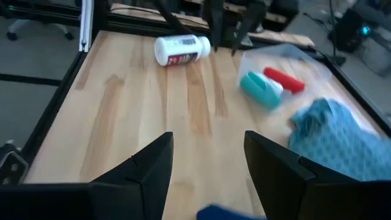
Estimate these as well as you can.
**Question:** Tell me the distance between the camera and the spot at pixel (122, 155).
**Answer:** From the lens, the spot at pixel (122, 155) is about 32 cm away.

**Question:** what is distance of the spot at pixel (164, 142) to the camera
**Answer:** The distance between the lens and the spot at pixel (164, 142) is 9 cm.

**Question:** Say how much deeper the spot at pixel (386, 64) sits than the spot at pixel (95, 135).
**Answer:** Relative to the camera, the spot at pixel (386, 64) is deeper than the spot at pixel (95, 135) by 256 cm.

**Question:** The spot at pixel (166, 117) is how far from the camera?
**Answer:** Relative to the camera, the spot at pixel (166, 117) sits at a depth of 39 cm.

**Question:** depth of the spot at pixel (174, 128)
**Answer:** From the lens, the spot at pixel (174, 128) is about 37 cm away.

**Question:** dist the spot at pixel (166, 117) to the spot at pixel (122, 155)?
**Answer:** The 3D distance between the spot at pixel (166, 117) and the spot at pixel (122, 155) comes to 11 cm.

